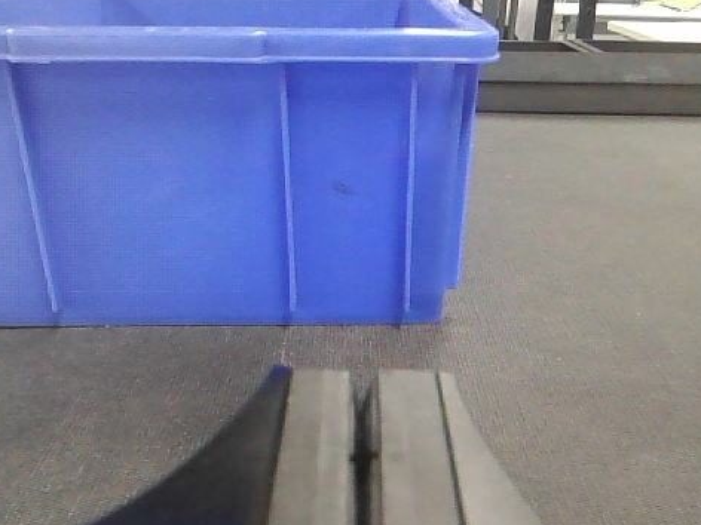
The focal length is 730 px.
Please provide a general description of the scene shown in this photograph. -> A blue plastic container with a thick rim and vertical ribs stands on a grey-brown textured surface. The fingers of a gripper extend into view from the bottom edge, pointing towards the container. A dark ledge and some partially visible objects appear in the background at the upper right.
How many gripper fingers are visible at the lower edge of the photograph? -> Two gripper fingers.
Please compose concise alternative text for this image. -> A robotic gripper faces a blue plastic container resting on a grey-brown surface.
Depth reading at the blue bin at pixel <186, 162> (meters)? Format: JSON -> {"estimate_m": 0.386}
